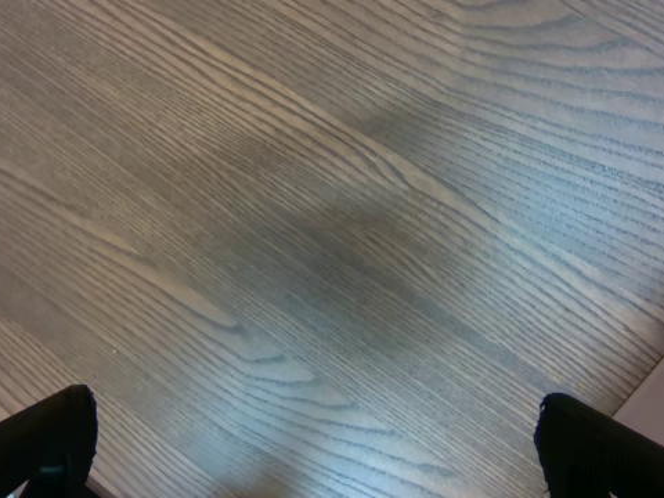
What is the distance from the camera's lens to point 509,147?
11.18 inches

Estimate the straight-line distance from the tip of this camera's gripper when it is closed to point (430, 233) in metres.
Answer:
0.219

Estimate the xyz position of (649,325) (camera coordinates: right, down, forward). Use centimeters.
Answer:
(19.5, 4.7, 27.7)

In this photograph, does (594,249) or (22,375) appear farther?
(22,375)

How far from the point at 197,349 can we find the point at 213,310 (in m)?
0.034

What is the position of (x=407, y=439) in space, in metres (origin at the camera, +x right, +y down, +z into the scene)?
(0.053, 0.134, 0.315)

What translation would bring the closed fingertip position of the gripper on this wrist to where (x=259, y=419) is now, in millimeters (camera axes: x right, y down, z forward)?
(-52, 95, 242)

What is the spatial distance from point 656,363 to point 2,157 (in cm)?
50.1

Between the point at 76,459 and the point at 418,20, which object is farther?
the point at 418,20

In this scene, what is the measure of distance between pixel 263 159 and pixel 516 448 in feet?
0.858

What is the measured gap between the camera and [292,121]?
310 mm

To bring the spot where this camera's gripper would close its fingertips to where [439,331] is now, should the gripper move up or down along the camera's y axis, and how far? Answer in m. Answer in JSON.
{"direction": "down", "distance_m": 0.021}

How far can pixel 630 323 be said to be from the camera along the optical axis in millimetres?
279

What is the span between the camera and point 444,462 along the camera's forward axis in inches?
12.26

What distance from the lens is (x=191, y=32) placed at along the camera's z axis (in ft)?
1.045

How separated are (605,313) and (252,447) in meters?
0.263

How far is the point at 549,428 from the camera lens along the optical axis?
3.62 inches

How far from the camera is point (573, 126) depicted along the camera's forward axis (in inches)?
10.84

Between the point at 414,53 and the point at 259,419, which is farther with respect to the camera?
the point at 259,419

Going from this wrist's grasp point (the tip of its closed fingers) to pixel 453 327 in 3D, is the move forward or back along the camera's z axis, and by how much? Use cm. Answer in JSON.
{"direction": "forward", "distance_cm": 20.7}

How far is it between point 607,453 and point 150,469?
0.377 metres

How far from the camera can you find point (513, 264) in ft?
0.951

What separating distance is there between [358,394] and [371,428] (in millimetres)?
26

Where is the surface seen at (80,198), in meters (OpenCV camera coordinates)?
(-0.199, -0.040, 0.350)

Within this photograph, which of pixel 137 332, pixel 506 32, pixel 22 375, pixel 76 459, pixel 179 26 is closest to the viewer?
pixel 76 459

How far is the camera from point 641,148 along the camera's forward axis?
269 mm

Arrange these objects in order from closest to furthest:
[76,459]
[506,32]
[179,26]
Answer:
1. [76,459]
2. [506,32]
3. [179,26]
